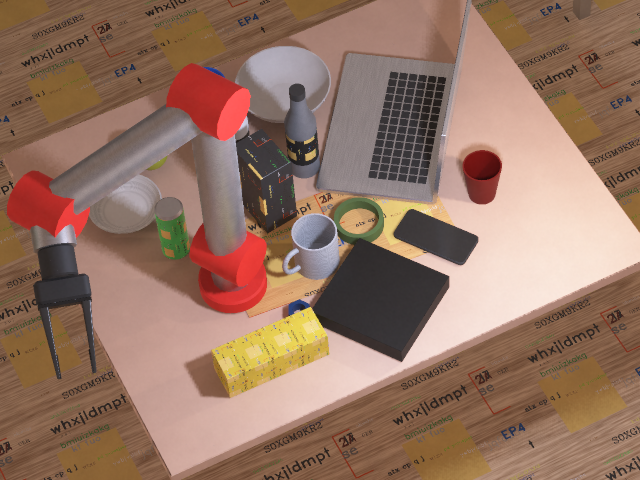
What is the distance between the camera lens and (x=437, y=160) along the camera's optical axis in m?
4.22

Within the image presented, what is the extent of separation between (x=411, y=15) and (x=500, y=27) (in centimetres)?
115.8

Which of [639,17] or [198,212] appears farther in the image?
[639,17]

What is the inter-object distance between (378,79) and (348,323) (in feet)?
1.94

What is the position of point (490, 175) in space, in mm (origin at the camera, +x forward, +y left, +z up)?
(4171, -322, 122)

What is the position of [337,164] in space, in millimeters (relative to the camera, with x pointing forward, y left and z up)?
(4226, -33, 144)

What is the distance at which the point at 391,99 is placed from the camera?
4.31m

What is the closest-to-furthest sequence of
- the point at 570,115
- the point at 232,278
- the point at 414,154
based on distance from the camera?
the point at 232,278, the point at 414,154, the point at 570,115

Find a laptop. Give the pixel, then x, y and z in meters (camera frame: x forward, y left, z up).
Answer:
[391, 126], at (4.271, -0.138, 0.219)

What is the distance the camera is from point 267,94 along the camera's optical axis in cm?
434.9

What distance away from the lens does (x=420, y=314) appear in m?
3.99

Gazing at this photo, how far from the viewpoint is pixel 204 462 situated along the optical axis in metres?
3.88

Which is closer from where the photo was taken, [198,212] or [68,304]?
[68,304]

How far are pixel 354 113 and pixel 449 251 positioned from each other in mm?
375

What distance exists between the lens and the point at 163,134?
143.57 inches

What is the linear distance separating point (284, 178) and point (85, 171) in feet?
1.63

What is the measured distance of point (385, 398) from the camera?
16.277 feet

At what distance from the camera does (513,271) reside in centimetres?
407.7
